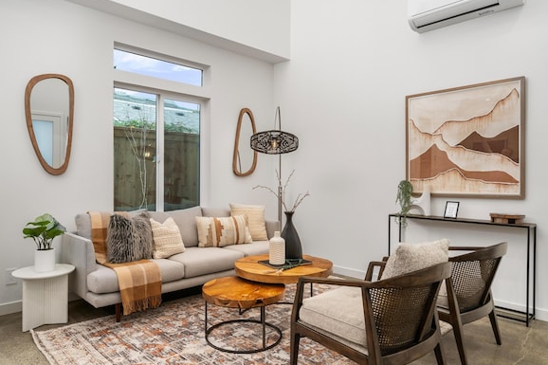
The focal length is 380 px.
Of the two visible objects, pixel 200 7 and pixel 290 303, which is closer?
pixel 290 303

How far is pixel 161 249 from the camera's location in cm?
366

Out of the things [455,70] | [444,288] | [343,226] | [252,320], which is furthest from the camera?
[343,226]

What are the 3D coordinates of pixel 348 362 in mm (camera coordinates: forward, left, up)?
(2525, -491, -1190)

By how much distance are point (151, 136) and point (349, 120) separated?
243 centimetres

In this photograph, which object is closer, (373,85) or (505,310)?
(505,310)

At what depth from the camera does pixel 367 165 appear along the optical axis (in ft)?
15.1

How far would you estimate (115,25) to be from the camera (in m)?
4.02

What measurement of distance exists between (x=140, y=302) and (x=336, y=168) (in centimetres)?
286

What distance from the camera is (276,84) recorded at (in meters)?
5.64

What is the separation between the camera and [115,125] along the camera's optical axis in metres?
4.14

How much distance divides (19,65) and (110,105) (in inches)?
33.9

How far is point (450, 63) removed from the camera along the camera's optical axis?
396cm

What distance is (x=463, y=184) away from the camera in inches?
152

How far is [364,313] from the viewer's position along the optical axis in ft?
6.20

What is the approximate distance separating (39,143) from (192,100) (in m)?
1.91

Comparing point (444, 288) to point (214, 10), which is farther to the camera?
point (214, 10)

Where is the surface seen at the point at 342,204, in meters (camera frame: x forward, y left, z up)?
(4.87, -0.87, -0.28)

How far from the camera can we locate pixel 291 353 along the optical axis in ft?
7.55

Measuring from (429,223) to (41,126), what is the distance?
4025 millimetres

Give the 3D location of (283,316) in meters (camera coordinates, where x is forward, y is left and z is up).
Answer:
(3.33, -0.09, -1.17)

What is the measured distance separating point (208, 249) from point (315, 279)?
2.09 metres

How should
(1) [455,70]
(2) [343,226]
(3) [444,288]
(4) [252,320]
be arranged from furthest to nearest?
(2) [343,226] → (1) [455,70] → (4) [252,320] → (3) [444,288]
